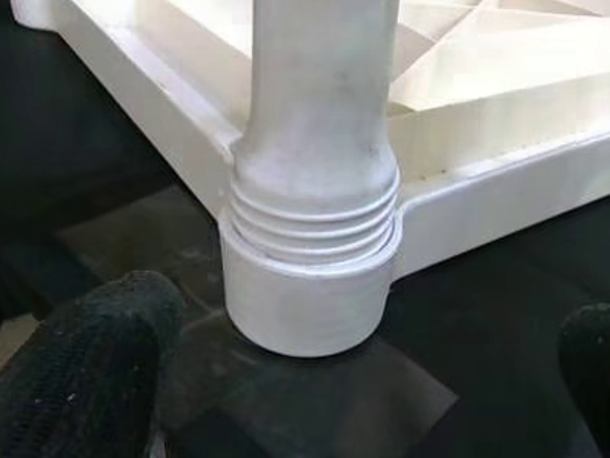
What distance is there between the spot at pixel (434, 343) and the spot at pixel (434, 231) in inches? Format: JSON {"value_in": 1.6}
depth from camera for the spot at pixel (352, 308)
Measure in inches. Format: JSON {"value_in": 7.2}
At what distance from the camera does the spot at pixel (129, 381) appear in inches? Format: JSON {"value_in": 3.1}
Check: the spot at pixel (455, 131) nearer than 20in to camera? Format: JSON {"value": true}
